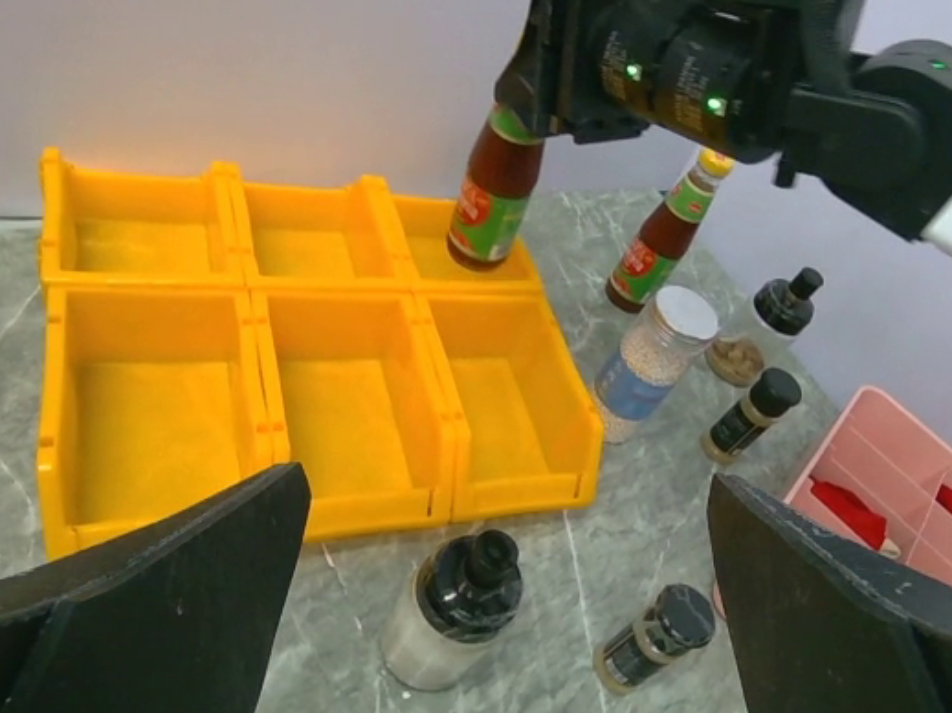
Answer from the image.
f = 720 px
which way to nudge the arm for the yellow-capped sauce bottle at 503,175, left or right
Left.
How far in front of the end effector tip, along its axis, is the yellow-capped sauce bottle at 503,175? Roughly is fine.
Approximately 36 centimetres.
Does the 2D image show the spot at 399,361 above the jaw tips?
Yes.
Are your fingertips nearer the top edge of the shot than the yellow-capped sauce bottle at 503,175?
No.
